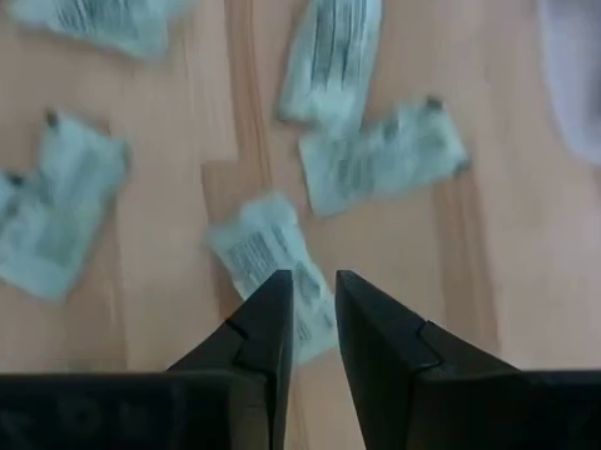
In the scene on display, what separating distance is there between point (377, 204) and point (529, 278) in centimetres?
6.2

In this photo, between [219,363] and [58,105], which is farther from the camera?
[58,105]

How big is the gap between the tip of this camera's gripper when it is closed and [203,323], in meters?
0.052

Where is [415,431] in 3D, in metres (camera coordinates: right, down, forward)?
(0.018, 0.032, 0.064)

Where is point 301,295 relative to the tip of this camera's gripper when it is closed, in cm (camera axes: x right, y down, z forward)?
(-0.6, 0.6, 3.0)

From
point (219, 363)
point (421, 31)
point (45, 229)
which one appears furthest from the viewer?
point (421, 31)

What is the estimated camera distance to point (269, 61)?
14.8 centimetres

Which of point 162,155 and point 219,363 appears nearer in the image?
point 219,363

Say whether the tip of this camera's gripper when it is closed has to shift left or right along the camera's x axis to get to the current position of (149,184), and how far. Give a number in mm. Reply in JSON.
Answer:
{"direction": "left", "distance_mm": 59}

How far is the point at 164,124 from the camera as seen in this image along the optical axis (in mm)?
143

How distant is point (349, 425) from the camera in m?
0.141

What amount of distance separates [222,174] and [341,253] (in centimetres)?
5.0

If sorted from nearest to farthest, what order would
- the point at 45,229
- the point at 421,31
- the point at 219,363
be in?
1. the point at 219,363
2. the point at 45,229
3. the point at 421,31

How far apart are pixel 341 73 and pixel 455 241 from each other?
0.073 meters

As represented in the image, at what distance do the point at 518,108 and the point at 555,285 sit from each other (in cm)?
6.7

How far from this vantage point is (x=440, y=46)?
0.505ft

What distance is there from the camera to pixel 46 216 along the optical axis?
0.435 feet

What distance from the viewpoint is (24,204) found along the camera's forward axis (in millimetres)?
133

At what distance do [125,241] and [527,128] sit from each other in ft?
0.499

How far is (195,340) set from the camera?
13.9 centimetres

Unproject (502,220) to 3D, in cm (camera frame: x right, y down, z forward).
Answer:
(7.4, -0.2, 15.1)

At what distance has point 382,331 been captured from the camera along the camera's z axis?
76 mm

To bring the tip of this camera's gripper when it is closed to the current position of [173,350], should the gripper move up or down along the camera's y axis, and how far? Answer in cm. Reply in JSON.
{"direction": "down", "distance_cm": 2.5}

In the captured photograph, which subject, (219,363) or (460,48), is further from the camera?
(460,48)

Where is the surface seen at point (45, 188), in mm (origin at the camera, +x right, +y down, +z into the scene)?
(-86, -12, 133)

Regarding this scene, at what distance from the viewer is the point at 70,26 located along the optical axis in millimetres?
137

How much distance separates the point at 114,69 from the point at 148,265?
0.234ft
